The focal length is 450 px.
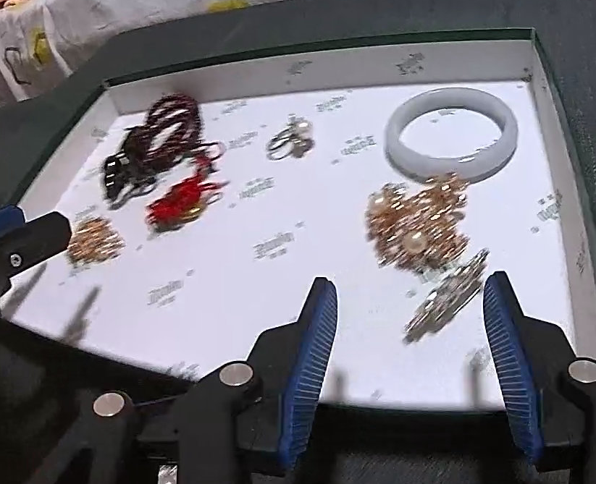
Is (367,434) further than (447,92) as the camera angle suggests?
No

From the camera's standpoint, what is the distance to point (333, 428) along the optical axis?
0.482 ft

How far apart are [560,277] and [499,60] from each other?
143 mm

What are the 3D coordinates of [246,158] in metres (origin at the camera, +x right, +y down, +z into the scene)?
(-0.031, -0.048, 0.256)

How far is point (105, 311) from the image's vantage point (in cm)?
21.6

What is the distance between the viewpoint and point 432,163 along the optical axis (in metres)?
0.20

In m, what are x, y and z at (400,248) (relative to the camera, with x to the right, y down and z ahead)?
(0.042, 0.003, 0.180)

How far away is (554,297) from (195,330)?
0.489 feet

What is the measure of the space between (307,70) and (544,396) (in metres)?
0.25

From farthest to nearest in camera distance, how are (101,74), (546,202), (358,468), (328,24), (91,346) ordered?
1. (101,74)
2. (328,24)
3. (91,346)
4. (546,202)
5. (358,468)

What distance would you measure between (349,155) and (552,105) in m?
0.11

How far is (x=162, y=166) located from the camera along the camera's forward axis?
0.27 metres

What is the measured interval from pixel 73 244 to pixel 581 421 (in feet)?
0.87

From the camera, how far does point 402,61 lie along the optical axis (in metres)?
0.25

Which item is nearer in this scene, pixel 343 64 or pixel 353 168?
pixel 353 168

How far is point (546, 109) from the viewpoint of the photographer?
189 mm

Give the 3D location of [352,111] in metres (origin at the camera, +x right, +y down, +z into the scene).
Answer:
(0.031, -0.077, 0.255)

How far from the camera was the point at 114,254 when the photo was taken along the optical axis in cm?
24.0

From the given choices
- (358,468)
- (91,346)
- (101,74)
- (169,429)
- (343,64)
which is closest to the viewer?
(169,429)

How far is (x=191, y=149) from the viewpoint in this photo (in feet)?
0.90

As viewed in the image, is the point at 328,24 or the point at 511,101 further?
the point at 328,24

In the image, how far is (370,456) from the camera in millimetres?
138

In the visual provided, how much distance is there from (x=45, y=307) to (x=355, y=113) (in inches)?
8.71
